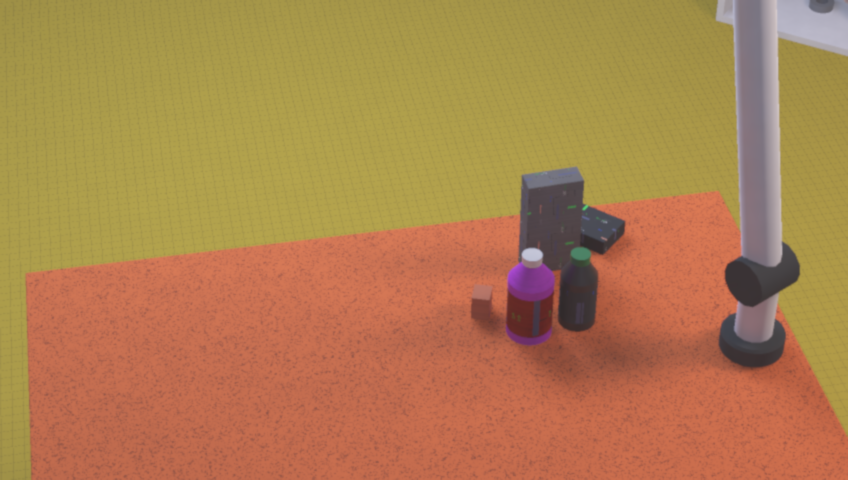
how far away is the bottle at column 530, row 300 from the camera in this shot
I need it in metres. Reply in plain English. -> In this image, the depth of the bottle at column 530, row 300 is roughly 2.66 metres.
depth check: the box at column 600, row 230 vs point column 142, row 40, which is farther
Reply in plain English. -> Between the box at column 600, row 230 and point column 142, row 40, the object deeper in the scene is point column 142, row 40.
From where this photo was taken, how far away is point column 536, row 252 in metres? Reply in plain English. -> Point column 536, row 252 has a depth from the camera of 2.65 metres.
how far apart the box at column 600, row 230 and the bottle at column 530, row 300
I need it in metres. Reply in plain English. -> The estimated distance from the bottle at column 530, row 300 to the box at column 600, row 230 is 0.28 metres.
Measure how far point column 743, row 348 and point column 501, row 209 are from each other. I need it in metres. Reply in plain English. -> The distance separating point column 743, row 348 and point column 501, row 209 is roughly 1.42 metres.
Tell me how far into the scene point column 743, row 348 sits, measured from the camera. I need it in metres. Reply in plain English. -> The range from the camera to point column 743, row 348 is 2.66 metres.
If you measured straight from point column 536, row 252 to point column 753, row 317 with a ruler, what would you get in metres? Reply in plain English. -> The direct distance between point column 536, row 252 and point column 753, row 317 works out to 0.33 metres.
